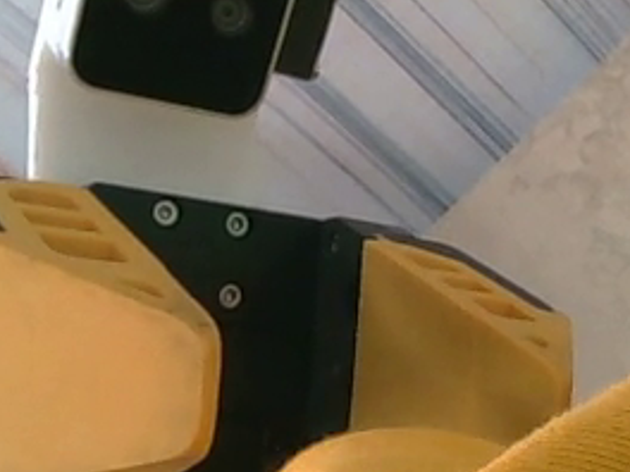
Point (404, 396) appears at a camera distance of 168 mm.
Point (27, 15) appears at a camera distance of 702 mm.
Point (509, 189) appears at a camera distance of 698 mm.
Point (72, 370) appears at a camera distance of 108 mm.
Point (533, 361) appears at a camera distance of 141 mm.
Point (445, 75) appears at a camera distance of 765 mm.
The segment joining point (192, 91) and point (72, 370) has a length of 97 mm.
